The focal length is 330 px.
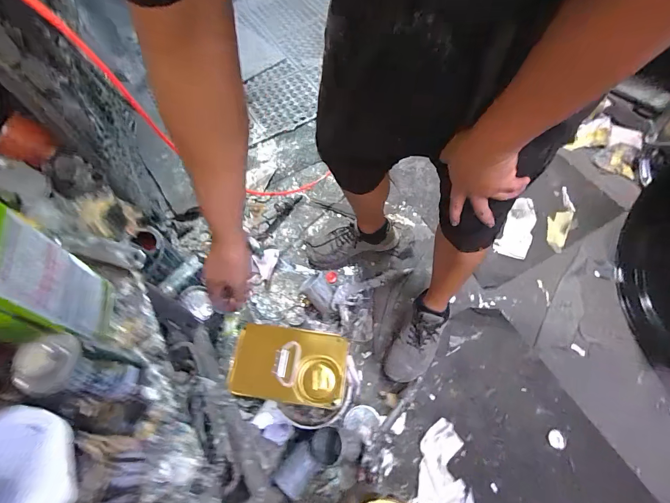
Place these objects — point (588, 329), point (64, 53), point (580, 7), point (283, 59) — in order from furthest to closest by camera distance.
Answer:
point (283, 59)
point (588, 329)
point (64, 53)
point (580, 7)

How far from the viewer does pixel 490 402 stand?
850mm

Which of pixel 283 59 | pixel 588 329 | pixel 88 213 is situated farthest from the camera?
pixel 283 59

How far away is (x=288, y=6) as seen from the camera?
1710 mm

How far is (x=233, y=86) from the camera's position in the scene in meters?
0.379

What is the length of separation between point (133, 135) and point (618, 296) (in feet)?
5.361

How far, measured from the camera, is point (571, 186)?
1149mm

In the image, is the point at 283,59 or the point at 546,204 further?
the point at 283,59

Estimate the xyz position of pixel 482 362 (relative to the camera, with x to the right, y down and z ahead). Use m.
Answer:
(0.404, 0.303, 0.896)

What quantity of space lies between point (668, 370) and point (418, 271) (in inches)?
27.10

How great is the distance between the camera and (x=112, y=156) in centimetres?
91.9

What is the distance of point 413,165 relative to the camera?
120.7 cm

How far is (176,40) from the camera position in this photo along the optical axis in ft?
1.058

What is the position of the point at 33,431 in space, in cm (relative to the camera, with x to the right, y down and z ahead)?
(-25.4, 15.3, 28.5)

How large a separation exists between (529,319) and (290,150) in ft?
3.278

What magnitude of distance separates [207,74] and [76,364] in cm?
30.7

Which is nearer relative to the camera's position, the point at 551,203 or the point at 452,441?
the point at 452,441

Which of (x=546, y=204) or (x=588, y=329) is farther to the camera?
(x=546, y=204)

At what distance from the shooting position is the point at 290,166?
1.257 meters

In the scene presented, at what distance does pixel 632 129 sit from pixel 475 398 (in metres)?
1.129

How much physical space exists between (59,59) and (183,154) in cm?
56.1

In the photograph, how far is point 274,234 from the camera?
111.9cm

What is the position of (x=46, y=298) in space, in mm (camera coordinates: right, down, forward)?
(-285, 47, 337)
